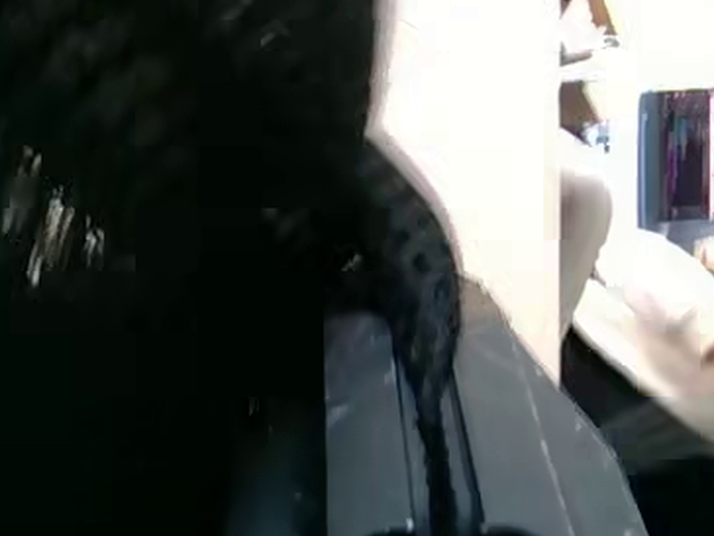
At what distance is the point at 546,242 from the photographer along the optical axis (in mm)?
596

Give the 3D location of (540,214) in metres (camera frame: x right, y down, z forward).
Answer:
(0.137, -0.040, 0.583)

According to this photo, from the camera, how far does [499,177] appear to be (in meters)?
0.506

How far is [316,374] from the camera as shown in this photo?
6.4 centimetres

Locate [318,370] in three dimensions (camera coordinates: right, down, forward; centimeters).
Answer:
(-0.3, 0.8, 6.5)

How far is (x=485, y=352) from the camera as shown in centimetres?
6.7

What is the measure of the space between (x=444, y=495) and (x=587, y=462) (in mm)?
12

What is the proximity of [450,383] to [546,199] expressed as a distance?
55.7 centimetres

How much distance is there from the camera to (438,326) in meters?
0.067

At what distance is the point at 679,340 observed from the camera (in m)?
0.960

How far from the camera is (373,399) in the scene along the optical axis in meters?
0.063

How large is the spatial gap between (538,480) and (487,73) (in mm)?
459

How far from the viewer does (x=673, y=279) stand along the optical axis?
984 millimetres

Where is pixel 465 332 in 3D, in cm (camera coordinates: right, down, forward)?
(1.0, 0.6, 6.8)

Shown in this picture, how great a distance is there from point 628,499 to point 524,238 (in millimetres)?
499

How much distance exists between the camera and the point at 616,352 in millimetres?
981
